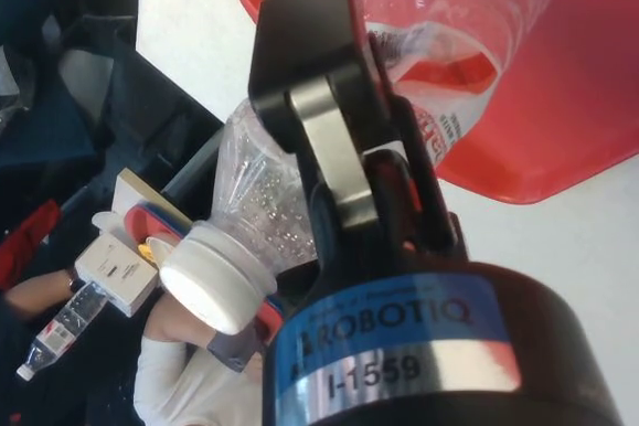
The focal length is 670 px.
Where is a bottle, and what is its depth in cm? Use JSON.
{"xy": [61, 332], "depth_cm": 129.6}
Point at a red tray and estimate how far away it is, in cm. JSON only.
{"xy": [558, 123], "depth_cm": 38.1}
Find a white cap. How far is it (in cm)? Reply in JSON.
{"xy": [211, 272], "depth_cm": 20.1}
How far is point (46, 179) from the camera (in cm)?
243.0
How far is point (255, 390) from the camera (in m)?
1.817
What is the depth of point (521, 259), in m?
0.515
